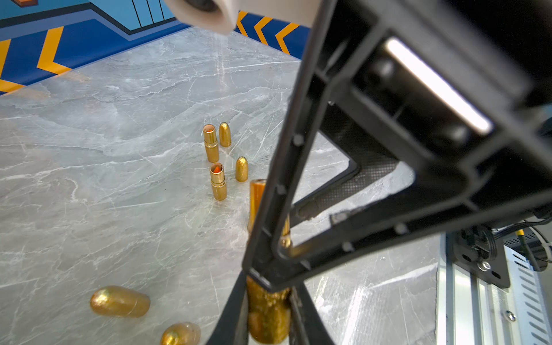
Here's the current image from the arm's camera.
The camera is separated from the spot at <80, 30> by 40.8 cm.
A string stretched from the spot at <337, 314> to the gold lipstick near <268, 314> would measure 19.1 cm.
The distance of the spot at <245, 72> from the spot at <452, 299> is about 51.5 cm.
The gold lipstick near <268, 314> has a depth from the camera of 6.8 cm.
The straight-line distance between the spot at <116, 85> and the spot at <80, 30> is 15.8 cm.
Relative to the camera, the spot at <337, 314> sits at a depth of 21.1 cm.
